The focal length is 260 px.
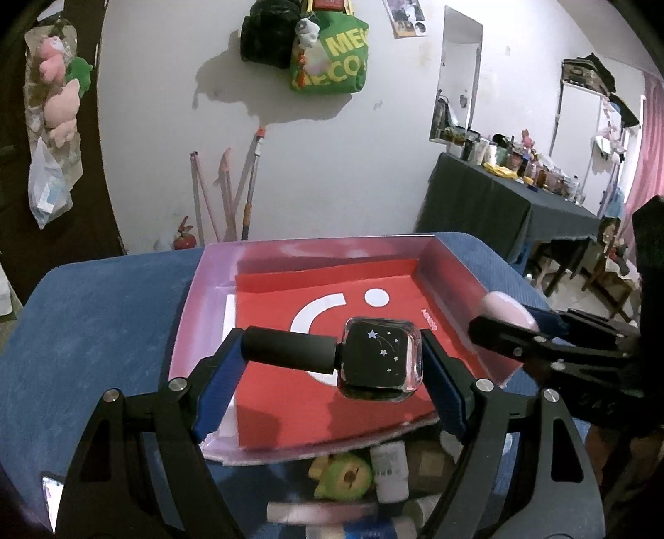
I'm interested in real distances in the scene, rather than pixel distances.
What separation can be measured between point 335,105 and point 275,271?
3.382ft

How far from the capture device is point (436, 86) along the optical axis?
103.6cm

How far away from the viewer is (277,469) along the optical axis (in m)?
0.15

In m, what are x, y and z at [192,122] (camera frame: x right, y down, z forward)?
(-0.625, -0.645, 0.912)

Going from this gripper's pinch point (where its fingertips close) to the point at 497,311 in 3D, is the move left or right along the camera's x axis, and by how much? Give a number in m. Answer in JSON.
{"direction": "right", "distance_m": 0.100}

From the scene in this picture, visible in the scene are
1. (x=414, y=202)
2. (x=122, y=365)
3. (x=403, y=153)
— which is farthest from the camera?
(x=414, y=202)

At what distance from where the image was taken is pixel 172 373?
0.15 metres

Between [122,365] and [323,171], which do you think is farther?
[323,171]

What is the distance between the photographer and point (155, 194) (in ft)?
3.44

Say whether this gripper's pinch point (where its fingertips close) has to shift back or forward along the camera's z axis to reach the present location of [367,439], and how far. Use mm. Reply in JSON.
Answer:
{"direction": "forward", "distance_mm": 30}

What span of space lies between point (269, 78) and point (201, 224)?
805 mm

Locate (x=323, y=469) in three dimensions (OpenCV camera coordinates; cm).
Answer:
(-0.4, 14.6, 13.9)

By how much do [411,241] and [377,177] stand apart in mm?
1056

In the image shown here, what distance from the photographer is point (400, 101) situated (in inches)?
41.94

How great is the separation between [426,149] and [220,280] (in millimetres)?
1340

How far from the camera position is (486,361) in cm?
23.8

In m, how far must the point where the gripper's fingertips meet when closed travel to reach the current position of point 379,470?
0.12

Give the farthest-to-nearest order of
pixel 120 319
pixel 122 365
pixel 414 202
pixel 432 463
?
pixel 414 202 → pixel 120 319 → pixel 122 365 → pixel 432 463

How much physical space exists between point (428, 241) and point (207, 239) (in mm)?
1229

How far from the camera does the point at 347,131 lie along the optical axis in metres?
1.12

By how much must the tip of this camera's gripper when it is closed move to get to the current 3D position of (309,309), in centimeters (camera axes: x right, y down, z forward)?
(-2.4, 2.0, 17.5)

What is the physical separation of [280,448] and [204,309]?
0.18 m

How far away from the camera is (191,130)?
0.93 meters

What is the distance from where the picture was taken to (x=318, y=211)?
133.9 cm

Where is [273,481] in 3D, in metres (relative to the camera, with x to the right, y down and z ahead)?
(-0.045, 0.173, 0.146)

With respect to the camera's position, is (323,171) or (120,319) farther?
(323,171)

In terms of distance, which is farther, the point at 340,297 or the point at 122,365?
the point at 340,297
